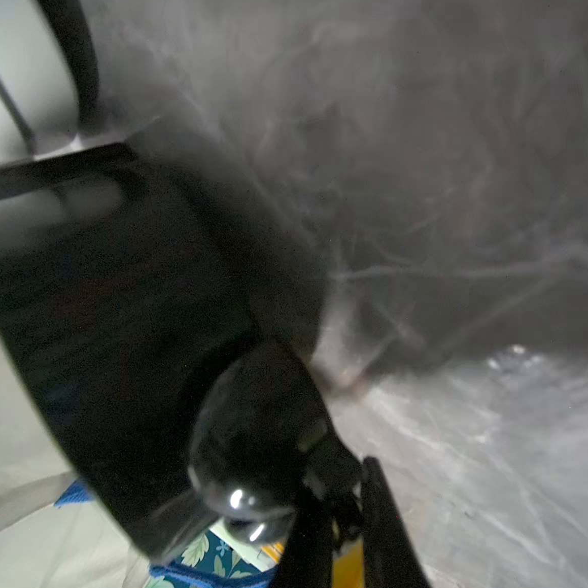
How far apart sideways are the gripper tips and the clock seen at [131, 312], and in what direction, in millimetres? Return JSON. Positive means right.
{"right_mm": -50}
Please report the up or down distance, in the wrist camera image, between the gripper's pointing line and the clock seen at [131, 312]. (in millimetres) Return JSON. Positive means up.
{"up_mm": 46}
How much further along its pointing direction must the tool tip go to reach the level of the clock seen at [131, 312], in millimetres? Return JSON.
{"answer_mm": 6}
